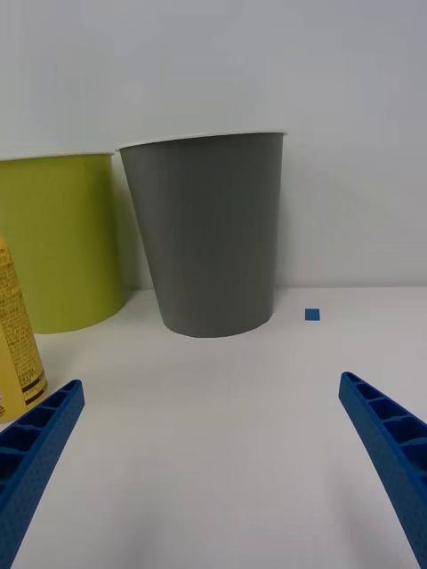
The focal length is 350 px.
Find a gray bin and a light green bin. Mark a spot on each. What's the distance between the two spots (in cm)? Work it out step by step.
Gray bin: at (208, 228), depth ≈ 37.4 cm
Light green bin: at (60, 234), depth ≈ 43.7 cm
Gap across the image ≈ 18.8 cm
Depth gap = 43.7 - 37.4 = 6.3 cm
Straight-line distance = sqrt(gap across the image^2 + depth gap^2) = sqrt(18.8^2 + 6.3^2) = 19.8 cm
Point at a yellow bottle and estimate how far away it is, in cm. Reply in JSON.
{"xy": [22, 380], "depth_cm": 31.1}
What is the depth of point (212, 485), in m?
0.233
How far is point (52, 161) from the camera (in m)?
0.402
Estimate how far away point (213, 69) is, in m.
0.471
